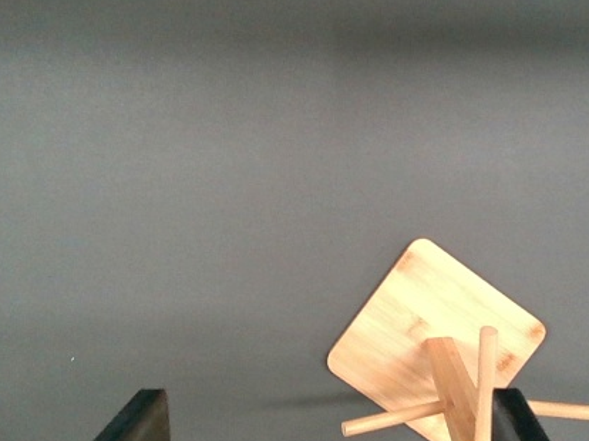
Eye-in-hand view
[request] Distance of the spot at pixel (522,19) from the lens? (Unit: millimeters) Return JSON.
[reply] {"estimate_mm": 508}
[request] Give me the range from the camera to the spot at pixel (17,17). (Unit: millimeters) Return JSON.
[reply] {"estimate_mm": 569}
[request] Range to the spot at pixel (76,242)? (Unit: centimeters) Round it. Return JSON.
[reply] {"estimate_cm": 58}
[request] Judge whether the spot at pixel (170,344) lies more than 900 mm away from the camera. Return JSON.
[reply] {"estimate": false}
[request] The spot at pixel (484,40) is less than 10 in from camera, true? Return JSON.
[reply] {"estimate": false}
